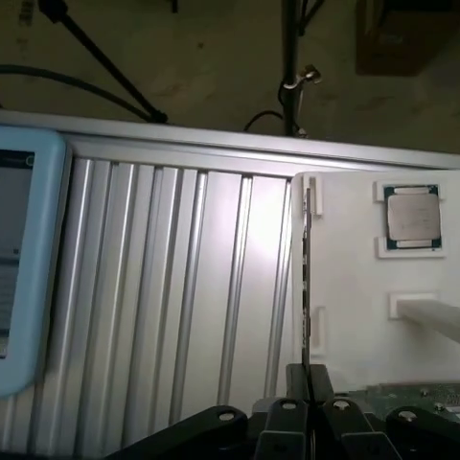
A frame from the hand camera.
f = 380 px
What's the actual width across the processor chip at <412, 205>? No need to be exact.
43 millimeters, roughly.
